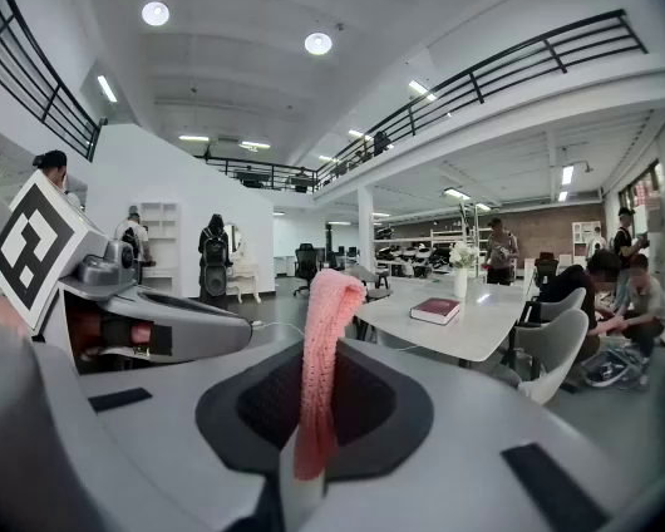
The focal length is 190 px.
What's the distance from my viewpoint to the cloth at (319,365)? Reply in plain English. The z-distance from the camera to the cloth at (319,365) is 8.7 cm.
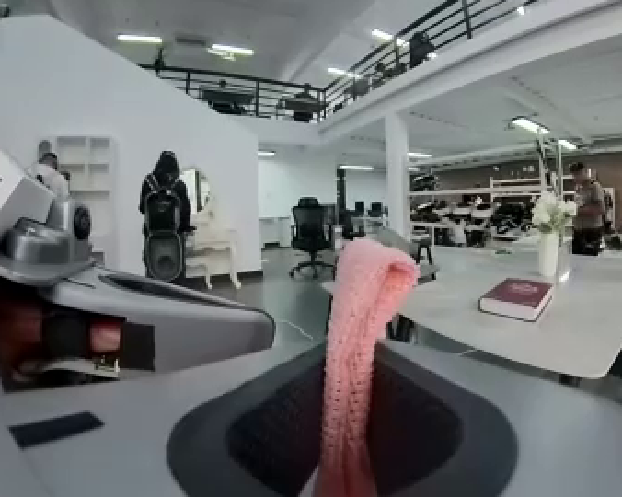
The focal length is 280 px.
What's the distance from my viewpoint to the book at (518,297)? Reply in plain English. The z-distance from the camera to the book at (518,297) is 63.9 cm.
